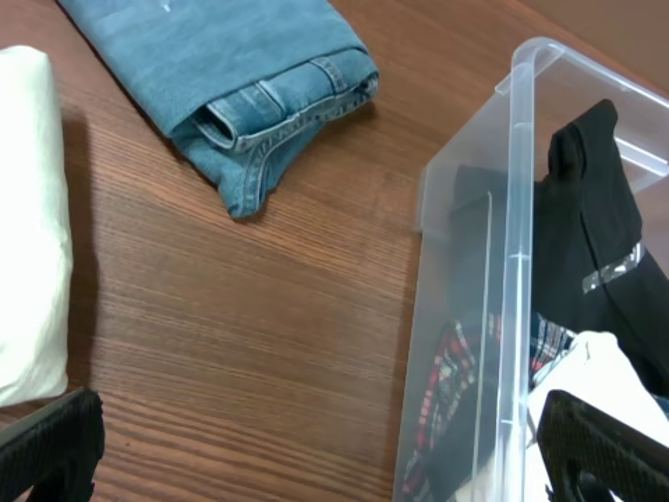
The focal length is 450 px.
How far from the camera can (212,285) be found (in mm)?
302

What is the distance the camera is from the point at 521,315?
218 mm

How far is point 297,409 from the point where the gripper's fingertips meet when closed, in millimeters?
219

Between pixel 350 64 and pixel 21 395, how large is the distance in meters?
0.288

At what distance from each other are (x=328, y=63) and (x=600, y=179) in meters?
0.210

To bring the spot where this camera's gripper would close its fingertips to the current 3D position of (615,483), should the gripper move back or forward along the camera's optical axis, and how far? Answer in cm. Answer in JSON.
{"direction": "back", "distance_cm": 2.2}

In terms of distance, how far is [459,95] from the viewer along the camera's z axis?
1.429 feet

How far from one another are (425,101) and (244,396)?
0.985ft

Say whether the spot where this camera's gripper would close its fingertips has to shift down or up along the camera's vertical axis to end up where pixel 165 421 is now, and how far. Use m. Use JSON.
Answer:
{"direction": "down", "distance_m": 0.069}

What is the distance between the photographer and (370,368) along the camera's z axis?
328 mm

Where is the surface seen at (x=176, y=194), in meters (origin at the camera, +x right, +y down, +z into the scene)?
(-0.109, -0.039, 0.309)

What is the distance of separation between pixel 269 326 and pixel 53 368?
130mm

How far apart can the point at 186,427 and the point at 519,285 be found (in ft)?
0.686

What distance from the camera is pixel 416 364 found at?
32.7cm

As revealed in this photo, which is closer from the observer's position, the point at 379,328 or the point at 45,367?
the point at 45,367

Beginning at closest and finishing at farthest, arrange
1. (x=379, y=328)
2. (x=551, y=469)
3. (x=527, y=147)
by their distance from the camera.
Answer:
(x=551, y=469), (x=527, y=147), (x=379, y=328)

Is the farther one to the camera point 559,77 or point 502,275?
point 559,77

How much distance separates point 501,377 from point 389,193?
0.195 meters

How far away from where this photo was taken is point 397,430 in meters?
0.323

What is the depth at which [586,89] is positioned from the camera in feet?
1.015

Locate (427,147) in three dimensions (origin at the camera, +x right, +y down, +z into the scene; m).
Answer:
(0.082, -0.092, 0.404)

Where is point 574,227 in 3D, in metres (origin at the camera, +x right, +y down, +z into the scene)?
(0.177, -0.017, 0.335)

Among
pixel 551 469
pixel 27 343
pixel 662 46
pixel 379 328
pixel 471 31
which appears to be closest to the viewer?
pixel 551 469

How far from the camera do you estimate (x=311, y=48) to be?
321 mm

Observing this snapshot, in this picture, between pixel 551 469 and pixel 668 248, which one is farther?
pixel 668 248

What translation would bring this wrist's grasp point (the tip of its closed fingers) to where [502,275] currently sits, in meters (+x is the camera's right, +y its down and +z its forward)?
(0.092, -0.021, 0.146)

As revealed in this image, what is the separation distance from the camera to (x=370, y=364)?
12.94 inches
